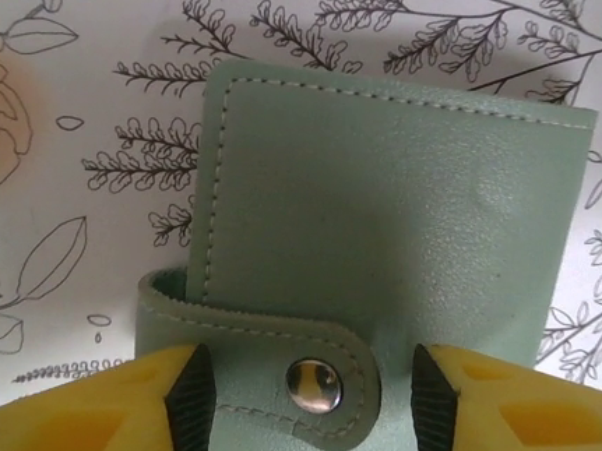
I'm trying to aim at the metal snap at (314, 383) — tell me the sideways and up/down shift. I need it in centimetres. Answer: Right 0.0 cm, then down 0.1 cm.
